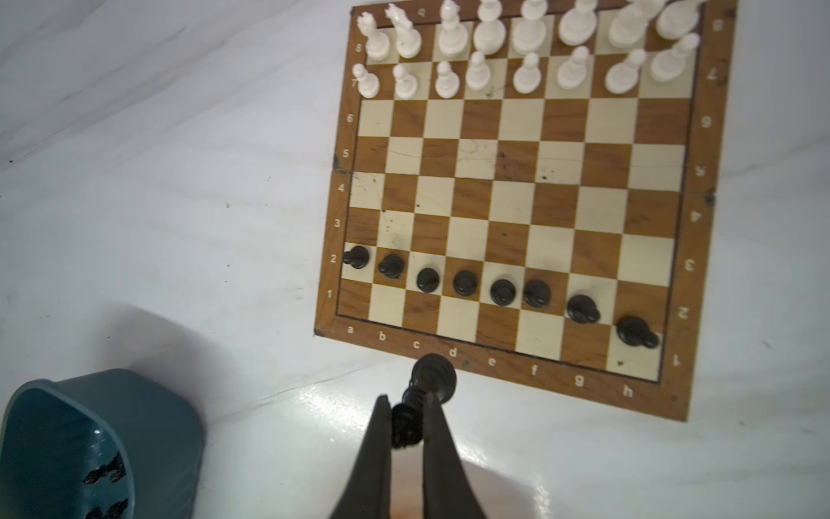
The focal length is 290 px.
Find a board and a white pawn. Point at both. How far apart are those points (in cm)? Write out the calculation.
Board: pixel (557, 186), depth ~ 18.1 cm
White pawn: pixel (624, 74), depth ~ 16.8 cm
Gap in the image plane ~ 6.7 cm
Depth gap = 18.1 - 16.8 = 1.3 cm
Distance = sqrt(gap in the image plane**2 + depth gap**2) = sqrt(6.7**2 + 1.3**2) = 6.8 cm
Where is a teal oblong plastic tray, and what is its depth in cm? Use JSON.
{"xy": [90, 444], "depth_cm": 30.4}
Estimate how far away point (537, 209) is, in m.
0.18
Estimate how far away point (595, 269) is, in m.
0.17
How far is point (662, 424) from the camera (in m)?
0.18
